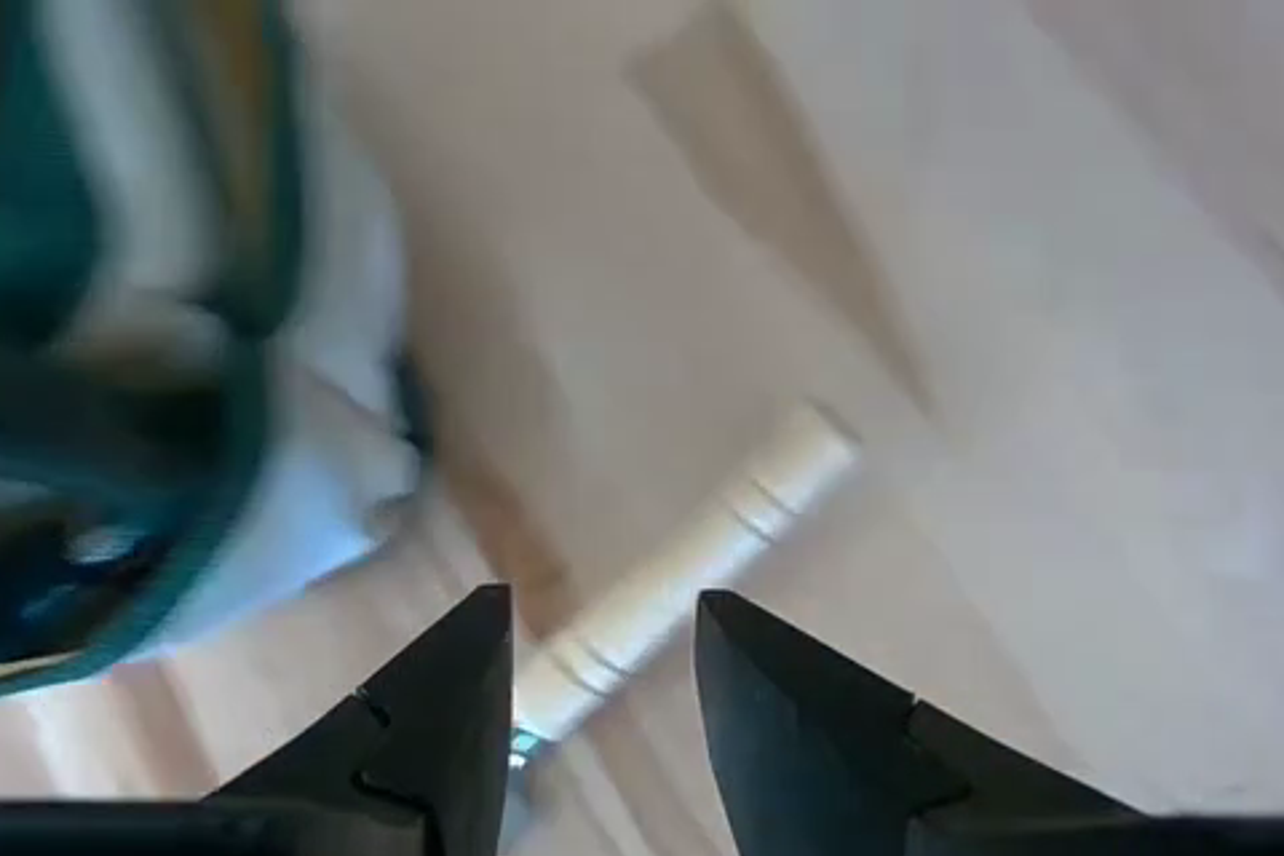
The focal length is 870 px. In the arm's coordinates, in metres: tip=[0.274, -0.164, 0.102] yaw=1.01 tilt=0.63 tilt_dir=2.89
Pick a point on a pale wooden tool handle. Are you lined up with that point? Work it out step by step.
Pale wooden tool handle: pixel (605, 643)
Going straight down, the gripper lands at: (662, 671)
Offset right in the image ~ -0.011 m
Offset up in the image ~ 0.006 m
Image right, in the arm's axes = (cos(yaw), sin(yaw)) = (cos(1.01), sin(1.01)) = (0.532, 0.847)
Image up, in the arm's axes = (-sin(yaw), cos(yaw)) = (-0.847, 0.532)
Move = offset right * image right + offset up * image up = -0.011 * (0.532, 0.847) + 0.006 * (-0.847, 0.532) = (-0.011, -0.006) m
Target = tip + move = (0.274, -0.164) + (-0.011, -0.006) = (0.263, -0.170) m
Length of the move = sqrt((-0.011)**2 + (-0.006)**2) = 0.013 m
Lined up (within 0.02 m)? 0.013 < 0.02, so yes
